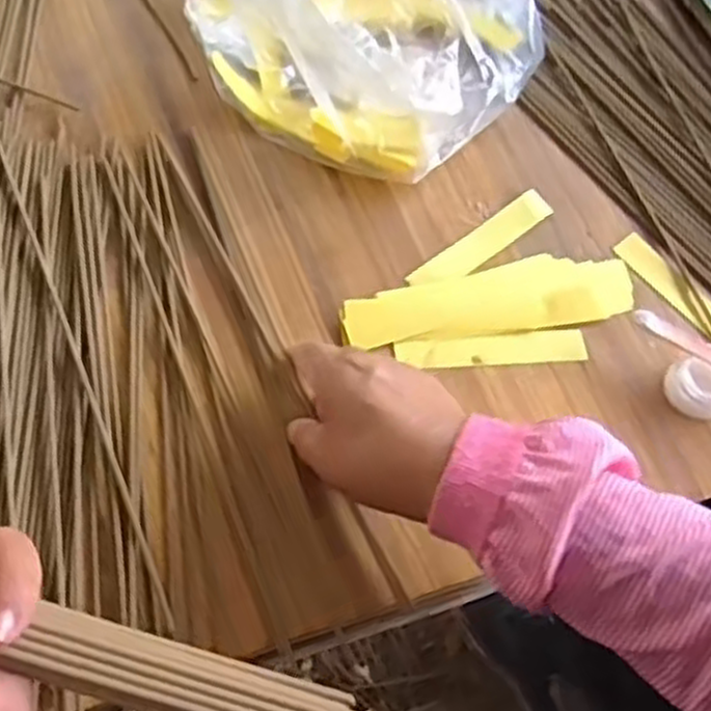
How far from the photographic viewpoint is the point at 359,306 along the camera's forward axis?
46.2 centimetres

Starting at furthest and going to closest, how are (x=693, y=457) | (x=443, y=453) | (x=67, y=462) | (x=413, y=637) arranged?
(x=413, y=637), (x=693, y=457), (x=67, y=462), (x=443, y=453)

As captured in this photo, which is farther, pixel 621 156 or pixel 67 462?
pixel 621 156

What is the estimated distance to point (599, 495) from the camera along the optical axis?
0.32 metres

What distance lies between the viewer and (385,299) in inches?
18.45

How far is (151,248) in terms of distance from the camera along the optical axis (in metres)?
0.46

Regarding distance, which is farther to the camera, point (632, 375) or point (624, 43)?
point (624, 43)

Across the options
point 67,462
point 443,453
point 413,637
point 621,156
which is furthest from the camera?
point 413,637

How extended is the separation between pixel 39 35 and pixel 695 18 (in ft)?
1.52

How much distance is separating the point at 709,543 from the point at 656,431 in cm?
15.5

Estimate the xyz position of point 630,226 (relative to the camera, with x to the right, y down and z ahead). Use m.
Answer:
(0.170, -0.080, 0.522)

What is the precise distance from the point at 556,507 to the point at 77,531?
22.2 cm

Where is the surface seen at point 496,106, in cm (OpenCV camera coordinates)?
(8.9, -15.9, 52.8)

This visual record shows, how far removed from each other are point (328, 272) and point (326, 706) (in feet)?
0.84

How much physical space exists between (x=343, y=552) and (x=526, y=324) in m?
0.17

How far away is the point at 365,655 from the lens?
0.79 metres

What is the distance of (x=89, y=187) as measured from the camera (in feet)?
1.54

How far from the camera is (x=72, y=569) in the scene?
1.219 ft

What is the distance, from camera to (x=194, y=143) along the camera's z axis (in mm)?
503

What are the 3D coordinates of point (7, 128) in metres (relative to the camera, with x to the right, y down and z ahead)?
(-0.213, -0.139, 0.483)

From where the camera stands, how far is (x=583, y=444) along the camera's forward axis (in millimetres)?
330

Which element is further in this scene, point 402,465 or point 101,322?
point 101,322

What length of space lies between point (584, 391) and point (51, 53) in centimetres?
40.1
